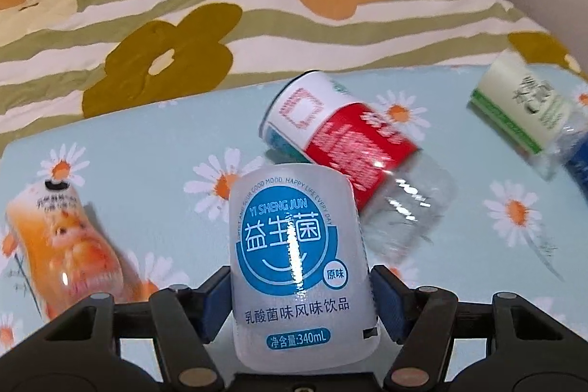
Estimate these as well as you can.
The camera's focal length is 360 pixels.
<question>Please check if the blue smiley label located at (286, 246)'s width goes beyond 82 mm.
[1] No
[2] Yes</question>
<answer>[1]</answer>
